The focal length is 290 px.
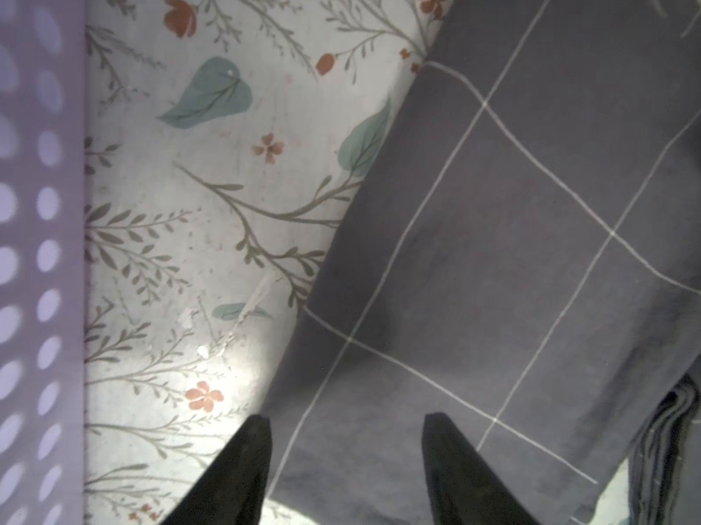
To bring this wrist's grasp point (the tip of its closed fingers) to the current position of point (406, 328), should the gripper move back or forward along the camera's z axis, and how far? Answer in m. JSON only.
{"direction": "forward", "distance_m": 0.027}

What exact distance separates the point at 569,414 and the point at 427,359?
7.1cm

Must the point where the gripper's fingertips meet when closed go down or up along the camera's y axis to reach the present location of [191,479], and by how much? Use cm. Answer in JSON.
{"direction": "down", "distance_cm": 4.0}

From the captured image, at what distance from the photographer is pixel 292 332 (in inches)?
5.03

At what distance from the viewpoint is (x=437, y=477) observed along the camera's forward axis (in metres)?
0.083

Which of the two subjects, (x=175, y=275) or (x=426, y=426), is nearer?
(x=426, y=426)

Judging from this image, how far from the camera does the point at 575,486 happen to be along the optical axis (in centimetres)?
14.4

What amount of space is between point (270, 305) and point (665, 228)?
164 millimetres

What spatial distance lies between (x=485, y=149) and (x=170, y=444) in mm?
172

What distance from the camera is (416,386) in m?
0.128

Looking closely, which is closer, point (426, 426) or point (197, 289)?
point (426, 426)

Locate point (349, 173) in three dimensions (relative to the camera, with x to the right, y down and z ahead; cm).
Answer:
(-0.1, -3.5, 12.2)

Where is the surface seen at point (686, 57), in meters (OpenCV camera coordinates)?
(0.124, -0.071, 0.112)

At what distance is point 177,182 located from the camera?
0.109 meters

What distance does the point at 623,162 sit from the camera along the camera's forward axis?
114 mm

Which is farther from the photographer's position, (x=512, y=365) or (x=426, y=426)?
(x=512, y=365)

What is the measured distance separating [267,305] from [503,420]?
0.376ft

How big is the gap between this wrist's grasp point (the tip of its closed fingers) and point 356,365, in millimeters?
28

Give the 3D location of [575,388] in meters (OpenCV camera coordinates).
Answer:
(0.100, 0.052, 0.133)

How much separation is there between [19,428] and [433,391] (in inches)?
5.75

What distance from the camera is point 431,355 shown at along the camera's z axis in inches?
4.96

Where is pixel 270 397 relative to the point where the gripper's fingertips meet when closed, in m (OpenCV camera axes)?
(-0.030, 0.002, 0.025)

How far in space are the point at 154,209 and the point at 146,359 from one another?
0.057m

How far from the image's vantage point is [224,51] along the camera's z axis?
105 mm

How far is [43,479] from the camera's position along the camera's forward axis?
0.328 feet
